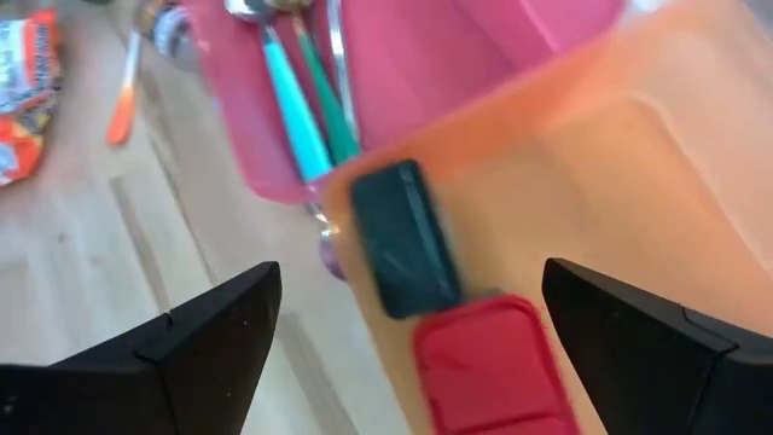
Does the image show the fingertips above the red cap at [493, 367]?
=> Yes.
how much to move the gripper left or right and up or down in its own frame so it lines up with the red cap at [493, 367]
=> Shift 2.7 cm to the right and 4.1 cm down.
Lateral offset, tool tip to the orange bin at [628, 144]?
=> Something like 12.3 cm to the right.
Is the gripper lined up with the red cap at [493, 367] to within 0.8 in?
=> No.
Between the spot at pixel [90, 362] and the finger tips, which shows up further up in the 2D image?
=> In the 2D image, the finger tips appear further up.
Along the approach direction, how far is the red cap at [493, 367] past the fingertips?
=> 1.1 cm more.
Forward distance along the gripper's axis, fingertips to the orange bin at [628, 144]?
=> Roughly 11.8 cm.
